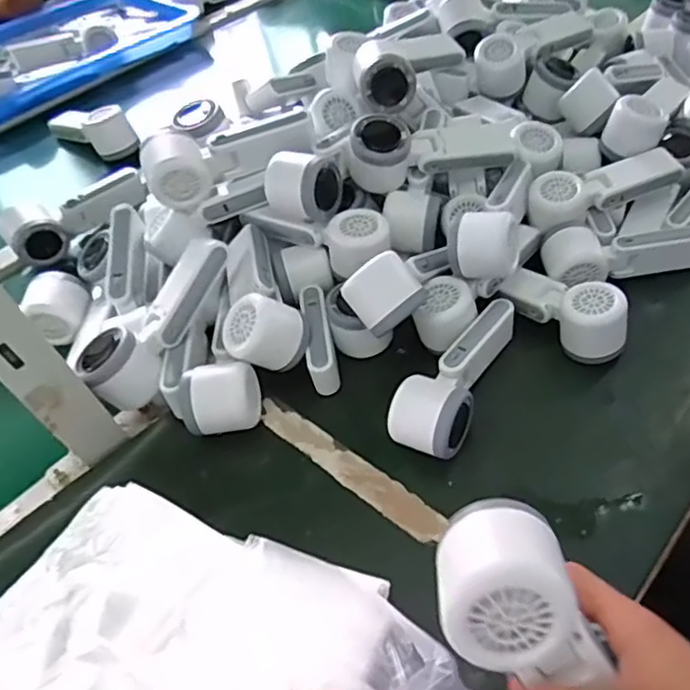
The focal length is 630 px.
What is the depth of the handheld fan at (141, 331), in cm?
55.2
